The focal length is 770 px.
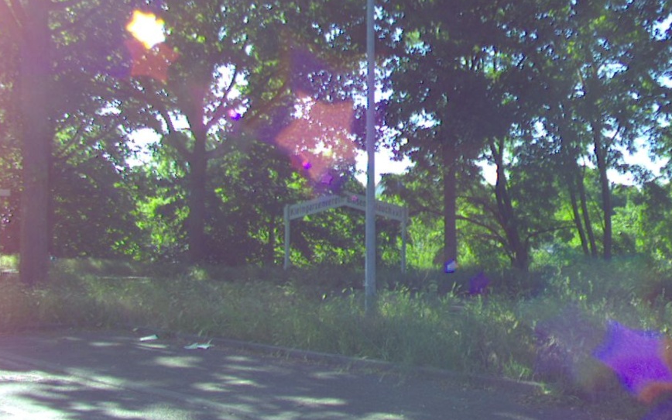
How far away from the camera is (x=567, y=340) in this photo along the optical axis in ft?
25.6

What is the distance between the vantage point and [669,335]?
7.27m

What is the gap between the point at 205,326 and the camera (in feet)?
35.7

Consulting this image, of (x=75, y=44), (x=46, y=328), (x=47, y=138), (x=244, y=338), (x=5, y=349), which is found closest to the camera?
(x=244, y=338)

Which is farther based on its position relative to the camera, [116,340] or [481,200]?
[481,200]

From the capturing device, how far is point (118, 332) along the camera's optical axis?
38.9 feet

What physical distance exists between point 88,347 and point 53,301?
204cm

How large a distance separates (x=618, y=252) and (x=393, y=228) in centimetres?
774

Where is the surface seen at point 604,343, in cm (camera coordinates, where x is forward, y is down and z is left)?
(734, 125, -260)

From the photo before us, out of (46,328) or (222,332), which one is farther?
(46,328)

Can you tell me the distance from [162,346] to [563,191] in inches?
454

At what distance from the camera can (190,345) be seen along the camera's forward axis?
10.7 meters

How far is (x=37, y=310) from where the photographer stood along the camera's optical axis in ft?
41.7

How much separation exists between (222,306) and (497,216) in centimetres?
1616

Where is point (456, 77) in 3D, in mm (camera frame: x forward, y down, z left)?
(15462, -2590, -2439)

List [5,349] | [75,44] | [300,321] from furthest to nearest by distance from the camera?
[75,44] → [5,349] → [300,321]

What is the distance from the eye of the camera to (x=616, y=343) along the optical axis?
7051mm

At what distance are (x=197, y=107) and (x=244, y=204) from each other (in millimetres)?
5276

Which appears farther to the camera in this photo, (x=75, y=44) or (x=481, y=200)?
(x=481, y=200)

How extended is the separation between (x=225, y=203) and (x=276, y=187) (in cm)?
377

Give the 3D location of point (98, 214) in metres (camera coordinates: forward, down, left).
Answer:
(33.08, 0.18, 9.93)

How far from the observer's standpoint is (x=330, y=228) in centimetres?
2874

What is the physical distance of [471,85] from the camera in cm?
1395
